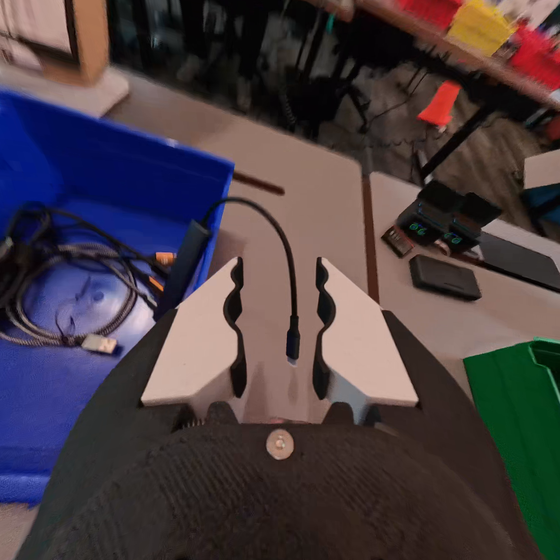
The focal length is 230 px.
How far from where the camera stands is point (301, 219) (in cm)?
38.7

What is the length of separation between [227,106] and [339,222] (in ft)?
5.492

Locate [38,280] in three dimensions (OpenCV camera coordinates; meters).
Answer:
(-0.244, 0.001, 0.237)

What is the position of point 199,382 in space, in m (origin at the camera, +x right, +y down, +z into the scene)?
(-0.023, 0.029, 0.065)

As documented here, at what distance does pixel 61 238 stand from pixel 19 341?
11.6 centimetres

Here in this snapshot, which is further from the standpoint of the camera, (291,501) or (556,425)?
(556,425)

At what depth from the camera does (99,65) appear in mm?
247

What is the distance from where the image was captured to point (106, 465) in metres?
0.049

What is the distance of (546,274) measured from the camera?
545 millimetres

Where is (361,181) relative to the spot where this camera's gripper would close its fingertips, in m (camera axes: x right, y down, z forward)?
(0.167, -0.188, 0.330)

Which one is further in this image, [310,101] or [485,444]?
[310,101]

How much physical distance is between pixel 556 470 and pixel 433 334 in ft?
0.570

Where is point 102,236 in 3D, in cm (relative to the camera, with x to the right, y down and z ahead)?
(-21.0, -5.1, 27.8)

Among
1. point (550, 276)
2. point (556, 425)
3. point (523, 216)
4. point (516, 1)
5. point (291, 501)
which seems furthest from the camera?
point (523, 216)

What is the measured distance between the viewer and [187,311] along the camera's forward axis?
90 mm

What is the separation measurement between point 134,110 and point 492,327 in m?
0.708

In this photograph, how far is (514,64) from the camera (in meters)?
1.225

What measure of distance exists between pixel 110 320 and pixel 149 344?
0.203m

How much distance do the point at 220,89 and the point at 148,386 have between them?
83.77 inches

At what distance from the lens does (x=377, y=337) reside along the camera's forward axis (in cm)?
8.0

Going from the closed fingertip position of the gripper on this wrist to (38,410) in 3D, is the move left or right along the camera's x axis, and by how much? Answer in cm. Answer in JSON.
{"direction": "left", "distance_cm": 20.3}

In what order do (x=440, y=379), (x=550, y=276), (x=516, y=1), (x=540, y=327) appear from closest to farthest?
(x=440, y=379)
(x=540, y=327)
(x=550, y=276)
(x=516, y=1)

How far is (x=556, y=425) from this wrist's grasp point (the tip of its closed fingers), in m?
0.351

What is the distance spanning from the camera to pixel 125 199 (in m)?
0.297

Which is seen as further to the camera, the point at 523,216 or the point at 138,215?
the point at 523,216

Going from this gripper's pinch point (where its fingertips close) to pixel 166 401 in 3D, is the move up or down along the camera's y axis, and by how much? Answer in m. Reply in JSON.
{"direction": "down", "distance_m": 0.046}

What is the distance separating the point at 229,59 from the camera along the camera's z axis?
176.8cm
